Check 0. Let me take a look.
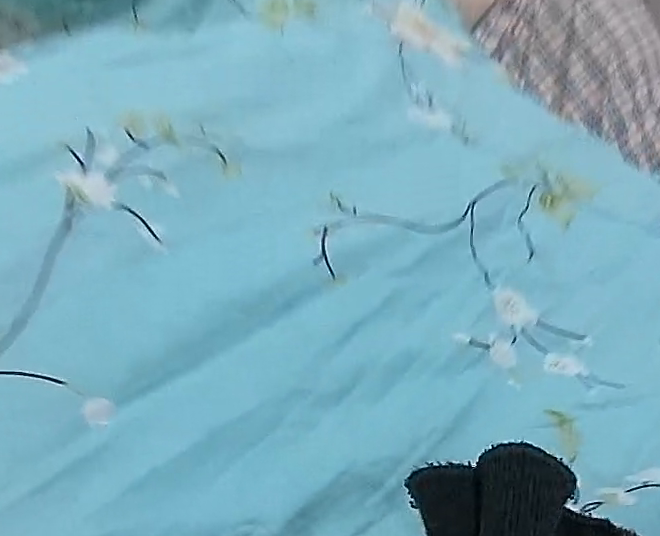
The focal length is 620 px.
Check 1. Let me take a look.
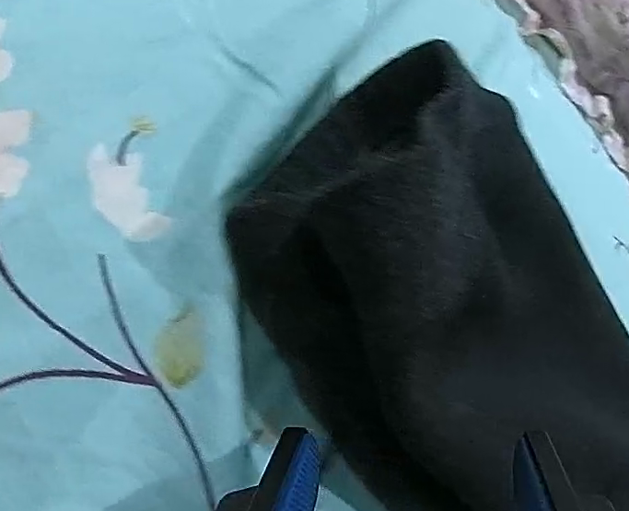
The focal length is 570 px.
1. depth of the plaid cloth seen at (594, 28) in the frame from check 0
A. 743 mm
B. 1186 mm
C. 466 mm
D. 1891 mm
B
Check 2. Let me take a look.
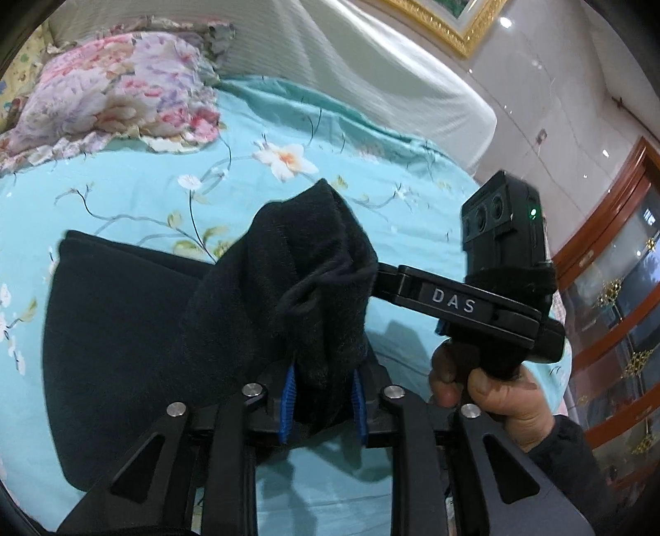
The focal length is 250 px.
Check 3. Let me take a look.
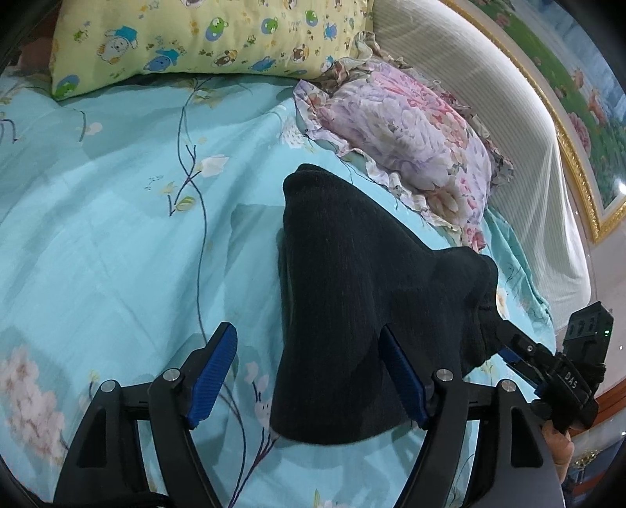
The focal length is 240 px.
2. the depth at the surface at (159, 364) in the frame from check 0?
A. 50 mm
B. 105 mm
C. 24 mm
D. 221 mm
D
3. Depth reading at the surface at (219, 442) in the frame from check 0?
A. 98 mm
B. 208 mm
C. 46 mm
B
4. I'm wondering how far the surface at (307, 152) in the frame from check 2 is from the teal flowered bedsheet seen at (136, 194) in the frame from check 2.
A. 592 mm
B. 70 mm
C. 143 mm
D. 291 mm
D
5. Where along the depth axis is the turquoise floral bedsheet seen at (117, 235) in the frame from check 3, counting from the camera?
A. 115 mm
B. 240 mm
A
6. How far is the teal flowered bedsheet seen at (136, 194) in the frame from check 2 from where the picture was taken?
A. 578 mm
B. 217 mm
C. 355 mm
B
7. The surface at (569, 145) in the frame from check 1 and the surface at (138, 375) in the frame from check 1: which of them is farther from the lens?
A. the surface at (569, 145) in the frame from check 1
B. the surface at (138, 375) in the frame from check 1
A
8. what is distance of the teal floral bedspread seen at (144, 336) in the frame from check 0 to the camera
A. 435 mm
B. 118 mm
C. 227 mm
C
